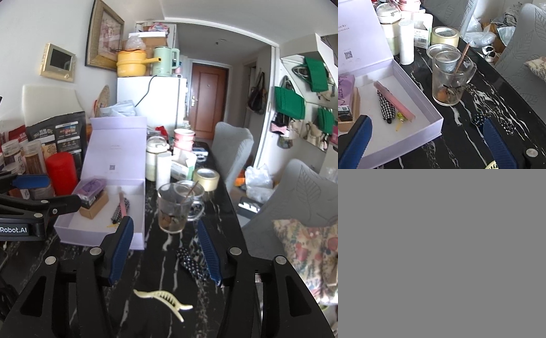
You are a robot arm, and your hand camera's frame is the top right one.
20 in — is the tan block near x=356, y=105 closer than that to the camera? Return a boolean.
True
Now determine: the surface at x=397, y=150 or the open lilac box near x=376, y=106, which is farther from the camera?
I think the open lilac box near x=376, y=106.
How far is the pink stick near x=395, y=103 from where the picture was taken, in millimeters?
The pink stick near x=395, y=103 sits about 347 mm away.
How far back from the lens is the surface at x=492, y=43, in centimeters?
Close to 194.8 cm.
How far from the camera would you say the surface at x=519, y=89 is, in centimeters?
Roughly 62.1 cm.
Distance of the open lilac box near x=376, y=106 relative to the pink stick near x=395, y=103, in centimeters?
I get 6.6 cm.
